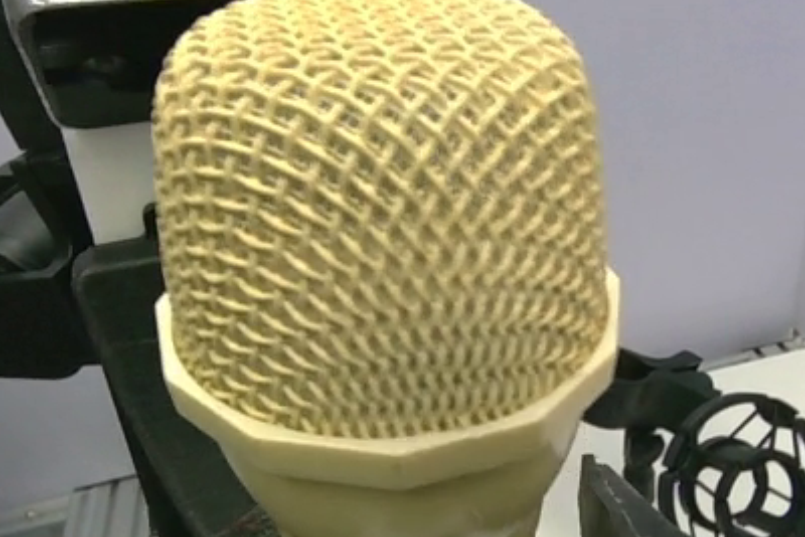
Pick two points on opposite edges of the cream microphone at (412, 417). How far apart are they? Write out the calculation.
Real size ≈ 4.3 cm
Opposite edges: (196, 423), (580, 414)
Size in the image = √((580 − 196)² + (423 − 414)²) = 384 px
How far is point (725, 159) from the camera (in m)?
0.799
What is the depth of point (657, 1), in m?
0.690
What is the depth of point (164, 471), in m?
0.152
